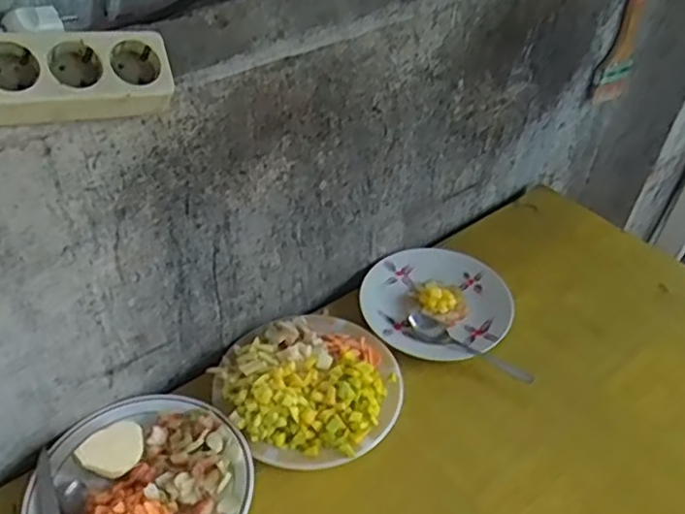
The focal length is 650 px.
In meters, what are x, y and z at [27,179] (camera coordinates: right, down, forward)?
(-0.256, -0.063, 0.524)

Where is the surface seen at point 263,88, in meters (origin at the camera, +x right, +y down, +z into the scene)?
(-0.079, -0.168, 0.645)

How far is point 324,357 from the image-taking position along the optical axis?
0.791m

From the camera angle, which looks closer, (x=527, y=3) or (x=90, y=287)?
(x=90, y=287)

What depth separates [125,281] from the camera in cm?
65.8

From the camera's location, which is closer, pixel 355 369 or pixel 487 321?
pixel 355 369

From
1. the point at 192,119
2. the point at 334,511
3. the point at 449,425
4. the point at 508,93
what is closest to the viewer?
the point at 192,119

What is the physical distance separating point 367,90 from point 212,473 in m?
0.459

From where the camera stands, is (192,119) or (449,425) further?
(449,425)

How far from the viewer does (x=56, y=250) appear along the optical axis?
0.581 m

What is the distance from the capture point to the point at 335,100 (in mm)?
726

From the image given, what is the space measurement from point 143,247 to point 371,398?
1.019 ft

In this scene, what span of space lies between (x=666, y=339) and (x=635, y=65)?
1.821 feet

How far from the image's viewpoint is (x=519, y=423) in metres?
0.755

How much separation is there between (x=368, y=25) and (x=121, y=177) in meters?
0.311

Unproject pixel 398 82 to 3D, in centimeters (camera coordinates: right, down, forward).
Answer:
(6.8, -21.2, 78.4)

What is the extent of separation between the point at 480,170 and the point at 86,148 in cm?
66.4

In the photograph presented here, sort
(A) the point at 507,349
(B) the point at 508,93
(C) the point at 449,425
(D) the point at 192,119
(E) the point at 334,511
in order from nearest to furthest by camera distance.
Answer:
(D) the point at 192,119 < (E) the point at 334,511 < (C) the point at 449,425 < (A) the point at 507,349 < (B) the point at 508,93

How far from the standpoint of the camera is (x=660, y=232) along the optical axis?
1449 mm

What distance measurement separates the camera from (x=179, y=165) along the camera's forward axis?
62.4cm

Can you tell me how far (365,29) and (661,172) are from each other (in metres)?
0.895

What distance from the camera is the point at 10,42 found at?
470 mm

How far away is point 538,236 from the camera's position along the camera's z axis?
3.397ft
